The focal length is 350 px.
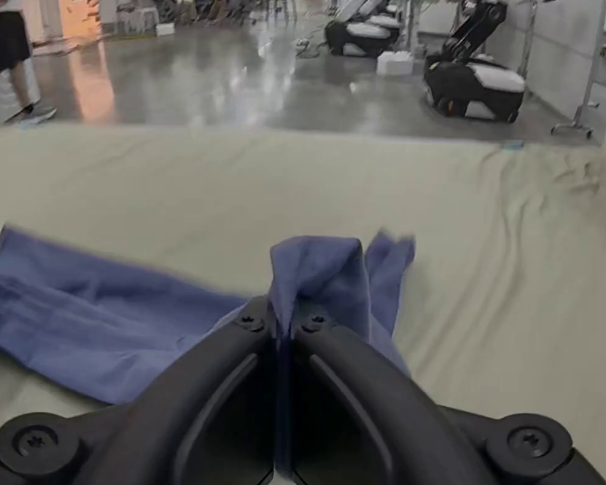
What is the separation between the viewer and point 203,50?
3758 millimetres

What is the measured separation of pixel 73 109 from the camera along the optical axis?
7.131 ft

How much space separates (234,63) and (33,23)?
5756 mm

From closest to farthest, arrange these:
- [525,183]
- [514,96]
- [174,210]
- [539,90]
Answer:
[174,210], [525,183], [514,96], [539,90]

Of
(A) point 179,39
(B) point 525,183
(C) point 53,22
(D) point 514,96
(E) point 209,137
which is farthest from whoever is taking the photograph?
(C) point 53,22

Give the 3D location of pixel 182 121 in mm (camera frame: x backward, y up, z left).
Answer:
(-2009, 739, 766)

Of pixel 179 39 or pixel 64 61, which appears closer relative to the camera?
pixel 64 61

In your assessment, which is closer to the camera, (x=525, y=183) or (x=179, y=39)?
(x=525, y=183)

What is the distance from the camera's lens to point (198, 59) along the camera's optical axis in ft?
11.000

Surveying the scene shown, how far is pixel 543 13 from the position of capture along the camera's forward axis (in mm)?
2055

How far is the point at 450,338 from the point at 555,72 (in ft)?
9.491

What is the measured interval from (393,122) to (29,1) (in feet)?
25.526

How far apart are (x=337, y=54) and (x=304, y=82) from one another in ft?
3.643

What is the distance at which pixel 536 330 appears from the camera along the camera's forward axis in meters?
0.362

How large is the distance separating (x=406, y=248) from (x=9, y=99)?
116.10 inches

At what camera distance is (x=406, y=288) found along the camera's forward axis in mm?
423

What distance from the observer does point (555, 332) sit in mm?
355

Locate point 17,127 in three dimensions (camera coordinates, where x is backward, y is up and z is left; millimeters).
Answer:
(-768, 289, 854)

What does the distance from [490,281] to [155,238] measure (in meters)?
0.463

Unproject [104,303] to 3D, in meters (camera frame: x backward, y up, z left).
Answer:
(-0.362, -0.081, 0.225)

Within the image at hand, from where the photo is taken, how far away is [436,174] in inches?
25.24

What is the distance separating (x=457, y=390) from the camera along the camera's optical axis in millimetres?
316
